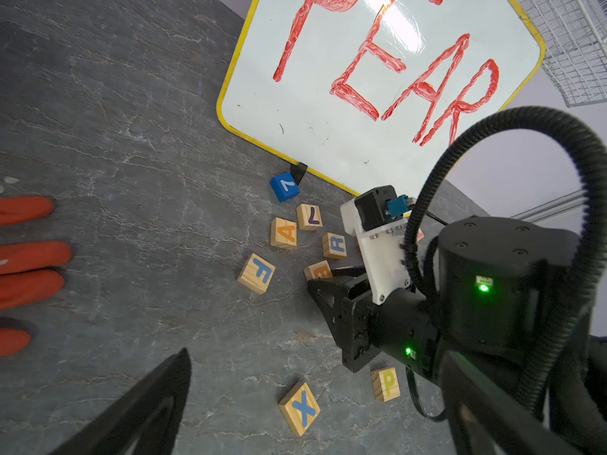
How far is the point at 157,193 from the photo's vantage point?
0.866 ft

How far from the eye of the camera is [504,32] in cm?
31.1

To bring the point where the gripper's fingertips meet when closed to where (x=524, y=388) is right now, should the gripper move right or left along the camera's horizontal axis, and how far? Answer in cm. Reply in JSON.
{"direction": "right", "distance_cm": 10.5}

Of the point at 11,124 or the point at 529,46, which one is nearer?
the point at 11,124

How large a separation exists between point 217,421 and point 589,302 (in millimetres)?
258

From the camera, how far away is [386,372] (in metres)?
0.323

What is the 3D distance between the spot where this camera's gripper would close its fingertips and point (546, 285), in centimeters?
11.4

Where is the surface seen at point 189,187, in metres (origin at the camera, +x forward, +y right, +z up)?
(0.285, -0.126, 0.042)

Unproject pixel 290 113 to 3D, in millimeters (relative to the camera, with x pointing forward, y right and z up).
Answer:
(324, -16, 136)

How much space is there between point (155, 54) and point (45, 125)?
157 millimetres

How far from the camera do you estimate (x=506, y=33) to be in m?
0.312

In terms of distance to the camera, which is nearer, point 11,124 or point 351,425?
point 11,124

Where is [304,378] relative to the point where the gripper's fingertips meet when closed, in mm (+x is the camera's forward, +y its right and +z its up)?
(182, -1, -103)

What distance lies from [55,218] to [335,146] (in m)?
0.306

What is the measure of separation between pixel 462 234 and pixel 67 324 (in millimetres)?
281

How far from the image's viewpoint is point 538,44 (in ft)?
1.070

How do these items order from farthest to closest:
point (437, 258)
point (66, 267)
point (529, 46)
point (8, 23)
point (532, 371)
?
1. point (529, 46)
2. point (8, 23)
3. point (66, 267)
4. point (437, 258)
5. point (532, 371)

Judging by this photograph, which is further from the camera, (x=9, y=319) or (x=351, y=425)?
(x=351, y=425)

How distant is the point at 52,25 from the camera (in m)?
0.267

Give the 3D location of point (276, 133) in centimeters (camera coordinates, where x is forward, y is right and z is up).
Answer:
(33.6, -3.5, 11.6)

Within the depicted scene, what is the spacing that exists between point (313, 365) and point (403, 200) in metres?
0.201

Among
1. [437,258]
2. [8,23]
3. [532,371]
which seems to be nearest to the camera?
[532,371]

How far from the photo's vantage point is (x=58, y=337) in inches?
7.43

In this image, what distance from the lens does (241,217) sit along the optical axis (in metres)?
0.308

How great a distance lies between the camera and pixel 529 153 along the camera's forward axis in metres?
0.624

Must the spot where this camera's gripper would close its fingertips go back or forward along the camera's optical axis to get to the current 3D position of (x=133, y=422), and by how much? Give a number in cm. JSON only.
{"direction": "back", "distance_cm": 2.5}

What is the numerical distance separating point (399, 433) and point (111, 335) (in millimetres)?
334
